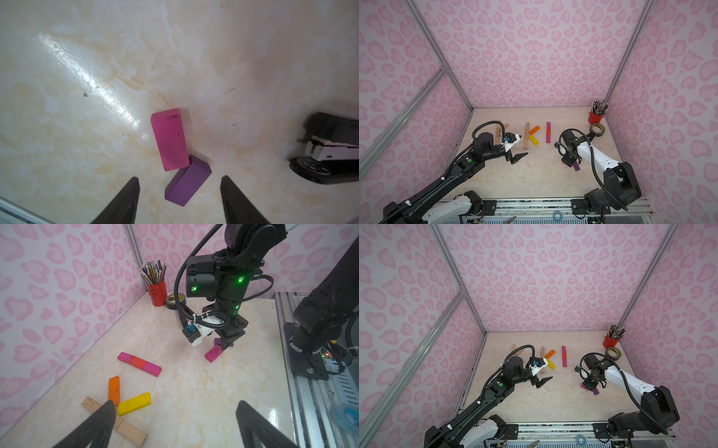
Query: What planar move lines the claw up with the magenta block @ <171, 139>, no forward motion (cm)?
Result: That's 0.8 cm to the left and 0.9 cm up.
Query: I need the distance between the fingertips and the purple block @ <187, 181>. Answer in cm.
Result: approx 5.7 cm
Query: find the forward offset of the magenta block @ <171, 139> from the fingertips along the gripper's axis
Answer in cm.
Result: 3.8 cm ahead.
